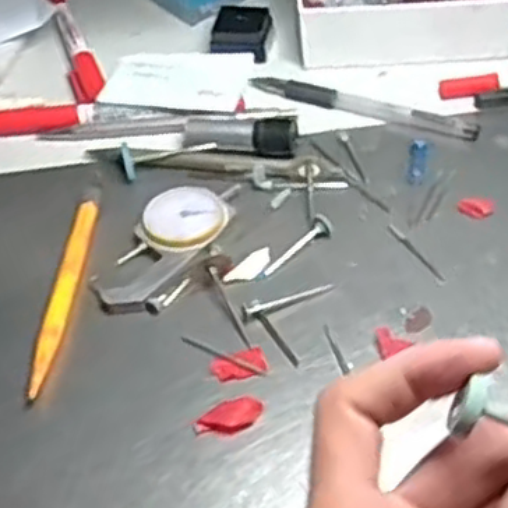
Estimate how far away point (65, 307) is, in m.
0.40
